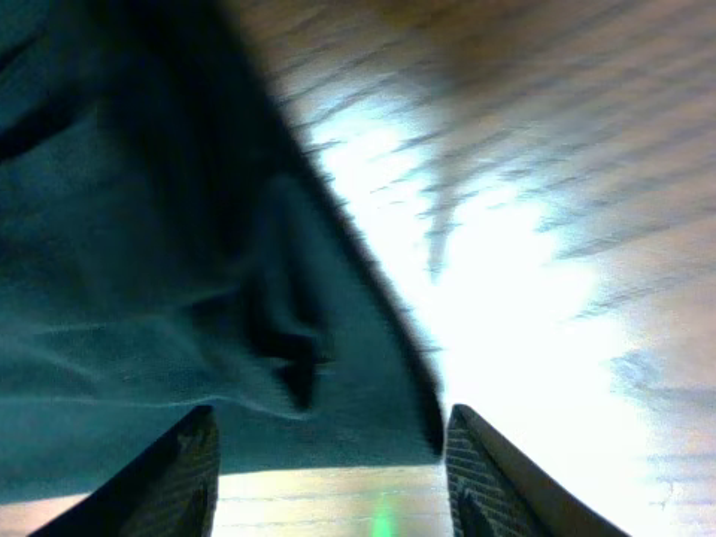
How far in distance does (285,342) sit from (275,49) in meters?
0.06

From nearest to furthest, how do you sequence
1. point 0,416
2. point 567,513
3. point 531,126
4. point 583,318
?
point 567,513
point 531,126
point 583,318
point 0,416

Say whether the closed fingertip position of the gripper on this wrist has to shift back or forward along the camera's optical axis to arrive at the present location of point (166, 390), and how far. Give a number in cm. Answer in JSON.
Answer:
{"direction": "forward", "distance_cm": 3.1}

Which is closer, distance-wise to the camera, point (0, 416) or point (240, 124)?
point (240, 124)

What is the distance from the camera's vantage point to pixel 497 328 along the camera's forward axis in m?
0.11

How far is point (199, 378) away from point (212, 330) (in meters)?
0.02

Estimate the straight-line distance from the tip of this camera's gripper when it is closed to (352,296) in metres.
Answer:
0.03

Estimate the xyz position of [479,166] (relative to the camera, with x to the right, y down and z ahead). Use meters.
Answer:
(0.021, -0.018, 0.087)

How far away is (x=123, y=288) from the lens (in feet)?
0.33

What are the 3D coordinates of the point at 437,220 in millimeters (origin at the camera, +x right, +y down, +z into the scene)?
(15, -9, 95)

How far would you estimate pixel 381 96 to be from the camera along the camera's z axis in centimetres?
7.9

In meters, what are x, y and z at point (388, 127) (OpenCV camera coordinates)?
(0.005, -0.024, 0.083)

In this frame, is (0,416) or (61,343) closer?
(61,343)

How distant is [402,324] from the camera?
115mm

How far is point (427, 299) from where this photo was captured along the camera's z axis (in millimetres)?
109

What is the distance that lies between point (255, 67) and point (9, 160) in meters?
0.05

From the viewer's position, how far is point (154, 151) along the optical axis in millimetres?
83

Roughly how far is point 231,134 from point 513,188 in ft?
0.17

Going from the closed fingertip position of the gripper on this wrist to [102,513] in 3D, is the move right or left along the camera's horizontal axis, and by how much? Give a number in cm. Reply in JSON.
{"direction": "left", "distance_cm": 2.4}

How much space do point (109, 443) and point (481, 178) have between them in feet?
0.49

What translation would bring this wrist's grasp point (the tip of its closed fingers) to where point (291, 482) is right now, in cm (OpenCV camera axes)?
(-1.8, 4.2, 7.7)

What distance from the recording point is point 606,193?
3.49 inches

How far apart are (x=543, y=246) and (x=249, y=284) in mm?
60

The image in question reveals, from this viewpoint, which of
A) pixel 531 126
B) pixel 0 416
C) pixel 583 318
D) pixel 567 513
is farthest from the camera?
pixel 0 416

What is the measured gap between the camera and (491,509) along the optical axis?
0.07m

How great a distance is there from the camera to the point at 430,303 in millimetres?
110

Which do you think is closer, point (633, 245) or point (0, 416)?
point (633, 245)
